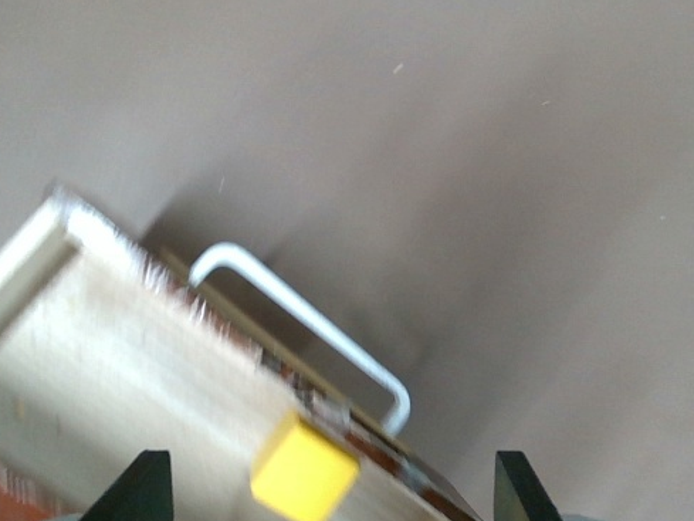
Input: does the camera sit more than 10 centimeters from the cube @ (304, 476)
Format: JSON
Output: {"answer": true}
Input: What's the z-distance of the spot at (50, 61) from the camera in centimetres? Round it. Format: JSON
Output: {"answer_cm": 46}
Input: Please give distance of the spot at (117, 385) from the cube @ (304, 476). Report lengths in centimetres. Round it. Format: JSON
Output: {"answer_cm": 13}
